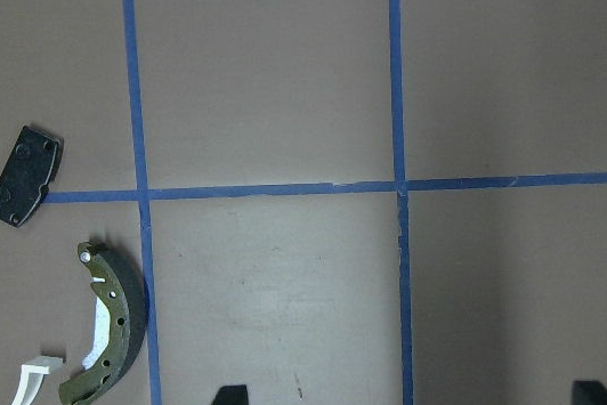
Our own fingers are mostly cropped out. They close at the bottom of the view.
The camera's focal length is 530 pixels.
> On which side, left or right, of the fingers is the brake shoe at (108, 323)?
left
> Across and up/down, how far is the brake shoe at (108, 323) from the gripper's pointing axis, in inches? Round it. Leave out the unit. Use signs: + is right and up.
-10, -4
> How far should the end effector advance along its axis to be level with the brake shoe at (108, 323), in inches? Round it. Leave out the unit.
13
